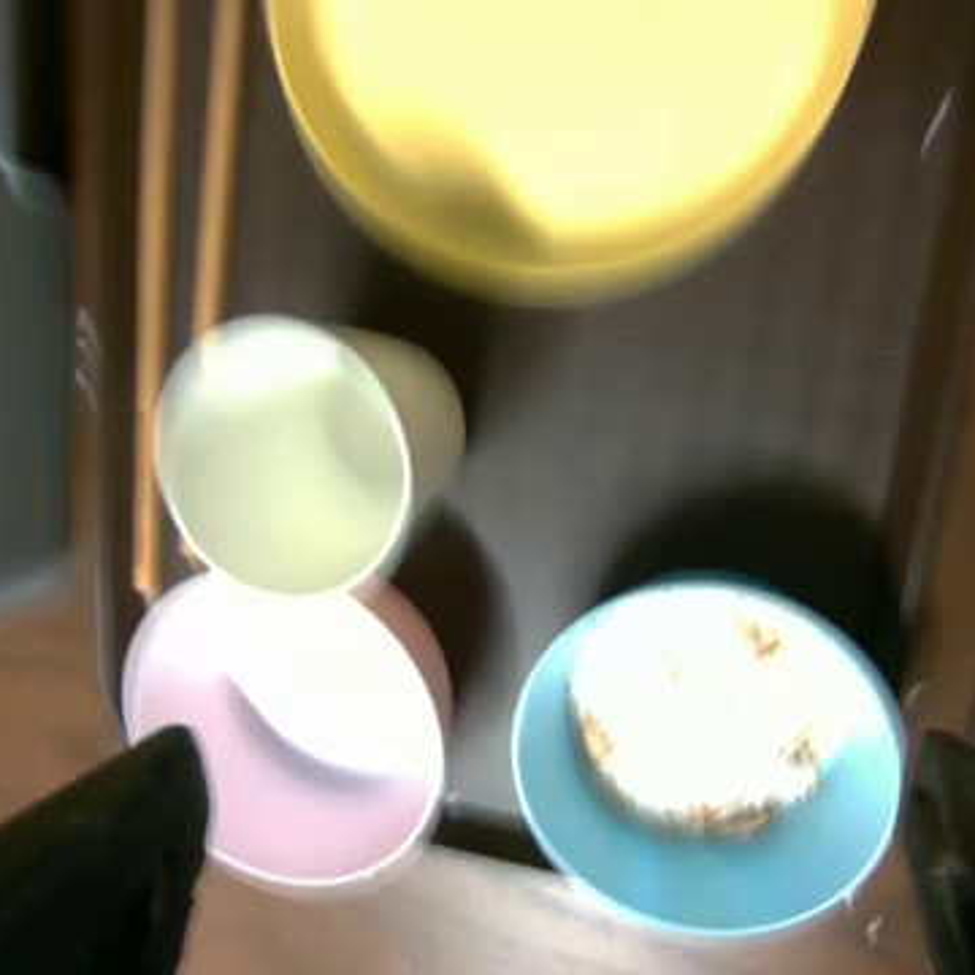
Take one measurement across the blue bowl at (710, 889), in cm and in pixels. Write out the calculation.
True size: about 12.2 cm
Opposite edges: (513, 758), (903, 758)
Size in the image = 903 - 513 = 390 px
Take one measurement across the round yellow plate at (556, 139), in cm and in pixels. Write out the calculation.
True size: about 15.8 cm
Opposite edges: (310, 151), (805, 151)
Size in the image = 805 - 310 = 495 px
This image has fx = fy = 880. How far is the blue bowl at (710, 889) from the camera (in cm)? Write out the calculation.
Distance from the camera = focal length * true size / size in the image = 880 * 12.2 / 390 = 27.5 cm
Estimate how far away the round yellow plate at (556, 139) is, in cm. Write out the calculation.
Distance from the camera = focal length * true size / size in the image = 880 * 15.8 / 495 = 28.1 cm
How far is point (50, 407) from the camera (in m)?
0.337
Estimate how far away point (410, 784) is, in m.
0.340
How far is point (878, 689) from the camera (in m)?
0.265
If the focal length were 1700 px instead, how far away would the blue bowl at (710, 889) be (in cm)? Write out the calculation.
Distance from the camera = focal length * true size / size in the image = 1700 * 12.2 / 390 = 53.2 cm
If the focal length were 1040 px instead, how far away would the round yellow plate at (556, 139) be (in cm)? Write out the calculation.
Distance from the camera = focal length * true size / size in the image = 1040 * 15.8 / 495 = 33.2 cm
